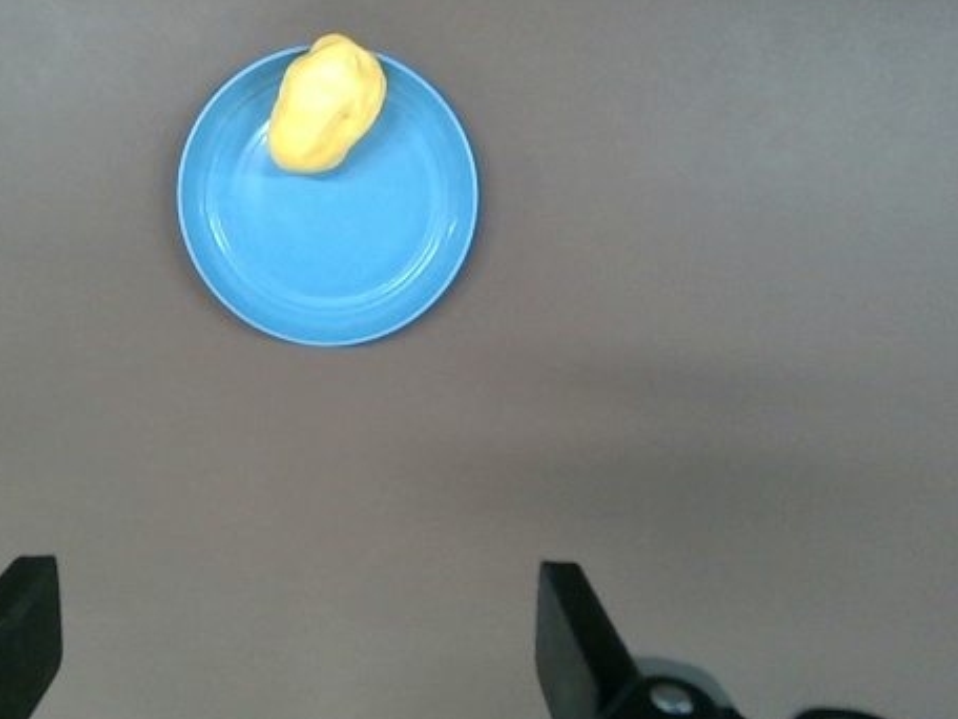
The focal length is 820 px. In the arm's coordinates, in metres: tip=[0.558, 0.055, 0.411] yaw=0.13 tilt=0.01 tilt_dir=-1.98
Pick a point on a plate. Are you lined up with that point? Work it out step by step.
Plate: pixel (339, 257)
Where the gripper would land: (342, 296)
Gap right in the image: about -0.003 m
Gap up in the image: about 0.027 m
Image right, in the arm's axes = (cos(yaw), sin(yaw)) = (cos(0.13), sin(0.13)) = (0.992, 0.130)
Image up, in the arm's axes = (-sin(yaw), cos(yaw)) = (-0.130, 0.992)
Move = gap right * image right + gap up * image up = -0.003 * (0.992, 0.130) + 0.027 * (-0.130, 0.992) = (-0.006, 0.026) m
Goal = tip + move = (0.558, 0.055) + (-0.006, 0.026) = (0.552, 0.081) m
Length of the move = sqrt((-0.006)^2 + 0.026^2) = 0.027 m
Lined up (within 0.02 m)? 0.027 >= 0.02, so no
